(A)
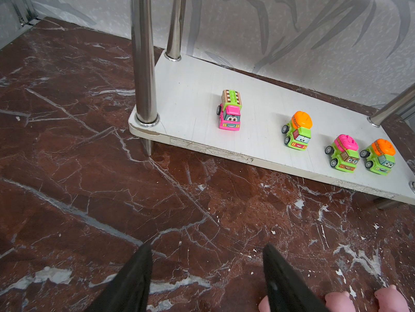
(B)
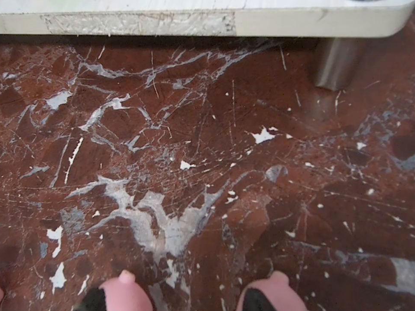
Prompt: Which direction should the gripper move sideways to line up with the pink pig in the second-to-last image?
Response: right

